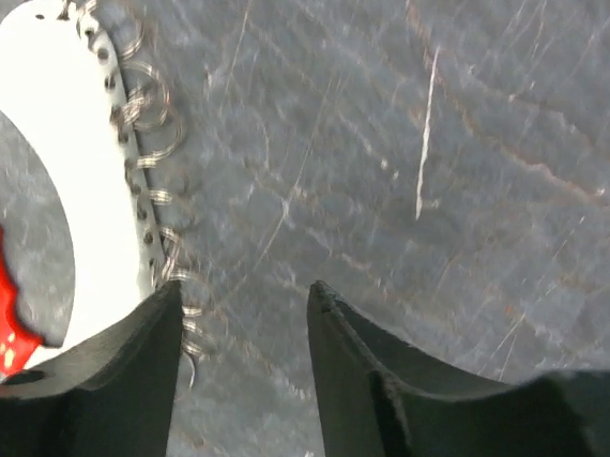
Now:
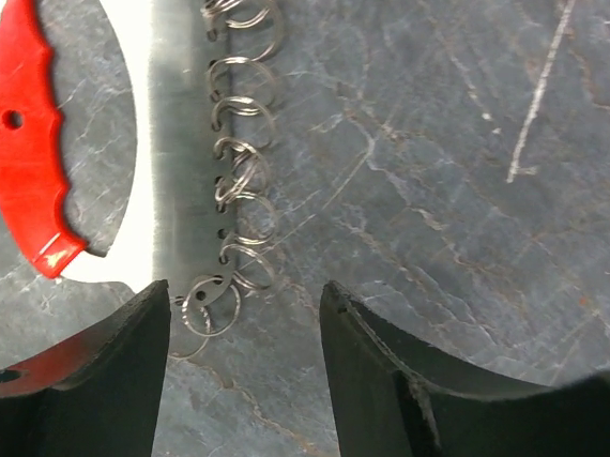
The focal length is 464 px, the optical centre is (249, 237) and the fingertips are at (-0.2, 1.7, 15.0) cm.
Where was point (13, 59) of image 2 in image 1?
out of view
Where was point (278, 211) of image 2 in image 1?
[213, 278]
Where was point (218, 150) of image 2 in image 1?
[147, 236]
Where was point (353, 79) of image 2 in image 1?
[258, 153]
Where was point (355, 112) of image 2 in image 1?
[266, 180]
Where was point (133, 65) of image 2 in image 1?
[57, 175]
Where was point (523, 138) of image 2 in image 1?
[421, 177]
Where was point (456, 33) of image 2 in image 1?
[341, 98]
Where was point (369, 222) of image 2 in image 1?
[298, 274]
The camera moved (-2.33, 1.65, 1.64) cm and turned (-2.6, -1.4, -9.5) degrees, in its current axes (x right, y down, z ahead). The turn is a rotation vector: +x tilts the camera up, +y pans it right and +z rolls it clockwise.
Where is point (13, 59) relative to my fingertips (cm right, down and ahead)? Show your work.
Same point in image 1: out of view, so can't triangulate
Depth ≈ 15.3 cm
Right of the camera = (x - centre x) * depth / focal length = (13 - 249) * 15.3 / 464 = -7.8 cm
Down from the camera = (y - centre y) * depth / focal length = (59 - 237) * 15.3 / 464 = -5.9 cm
From the fingertips = (right, down, depth) - fingertips = (-7.8, -5.9, 15.3) - (-0.2, 1.7, 15.0) = (-7.6, -7.6, 0.3) cm
Between the fingers? no
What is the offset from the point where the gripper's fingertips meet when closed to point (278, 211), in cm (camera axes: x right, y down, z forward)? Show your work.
Same point in image 1: (213, 278)
Lens distortion: small
Corrected for the turn = (213, 278) rotated by (2.6, 1.4, 9.5) degrees = (220, 251)
Disparity in x = 220 - 278 = -58 px
Pixels from centre = 220 - 249 = -29 px
Depth = (focal length * move right - pixels from centre * move ahead) / disparity = (464 * (-2.33) - (-29) * 1.64) / (-58) = (-1081.12 - (-47.56)) / (-58) = -1033.56 / (-58) = 17.8 cm
Right of the camera = (x - centre x) * depth / focal length = (278 - 249) * 17.8 / 464 = 1.1 cm
Down from the camera = (y - centre y) * depth / focal length = (211 - 237) * 17.8 / 464 = -1.0 cm
From the fingertips = (right, down, depth) - fingertips = (1.1, -1.0, 17.8) - (-0.2, 1.7, 15.0) = (1.3, -2.7, 2.8) cm
Between the fingers? no
